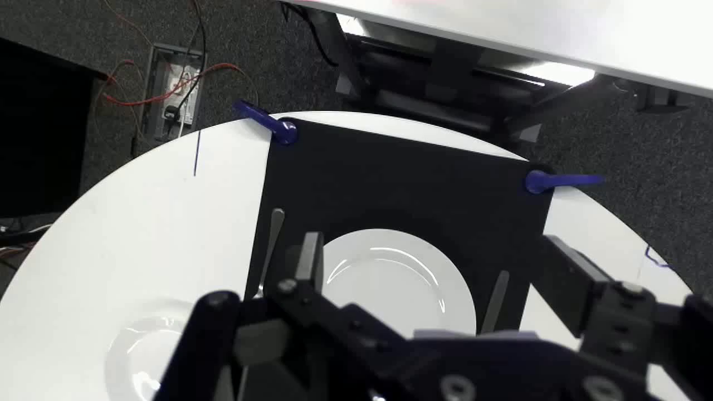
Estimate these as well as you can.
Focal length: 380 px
* **larger camera distance the placemat at pixel <412, 172> or pixel <178, 363>:** the placemat at pixel <412, 172>
* **larger camera distance pixel <319, 74> or the plate at pixel <395, 284>:** pixel <319, 74>
* **larger camera distance pixel <638, 167> or the knife at pixel <496, 301>:** pixel <638, 167>
* **distance from camera to pixel <571, 156>:** 46.8 inches
* **pixel <196, 49> depth estimate:** 52.0 inches
